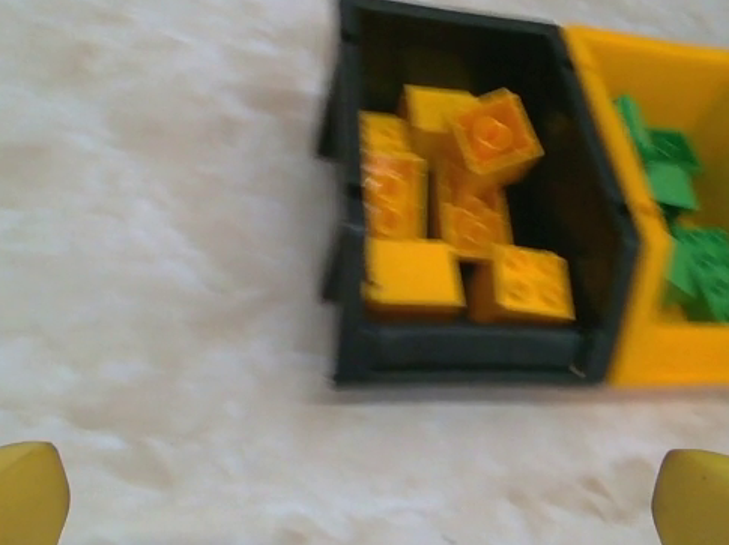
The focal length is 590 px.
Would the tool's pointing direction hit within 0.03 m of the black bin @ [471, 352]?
no

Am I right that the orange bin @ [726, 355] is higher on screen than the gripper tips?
yes

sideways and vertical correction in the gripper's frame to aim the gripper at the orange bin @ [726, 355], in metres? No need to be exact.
right 0.16 m, down 0.08 m

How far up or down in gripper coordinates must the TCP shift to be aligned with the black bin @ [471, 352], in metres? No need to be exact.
down 0.07 m

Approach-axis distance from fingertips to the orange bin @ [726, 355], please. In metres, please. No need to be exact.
0.15 m

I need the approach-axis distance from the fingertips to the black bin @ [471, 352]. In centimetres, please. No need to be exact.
13 cm

